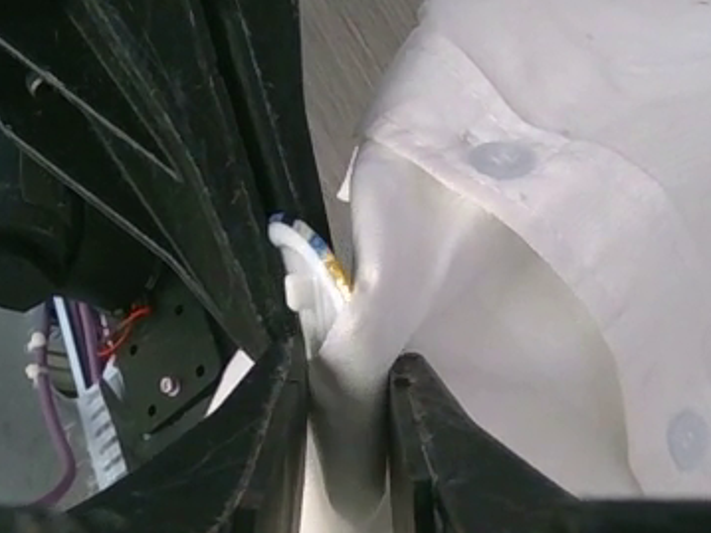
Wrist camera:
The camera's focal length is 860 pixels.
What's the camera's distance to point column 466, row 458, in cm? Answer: 9.5 cm
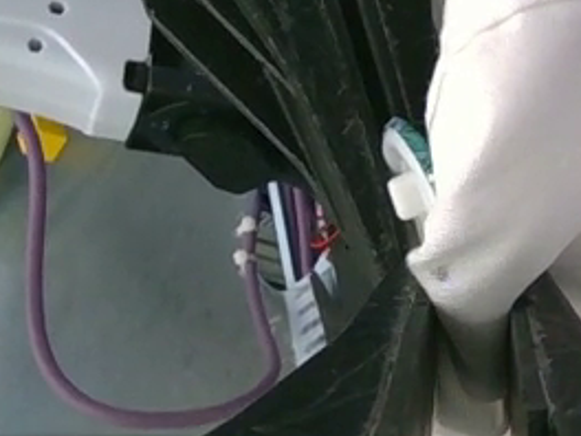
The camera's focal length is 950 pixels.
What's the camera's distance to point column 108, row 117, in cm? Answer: 42.0 cm
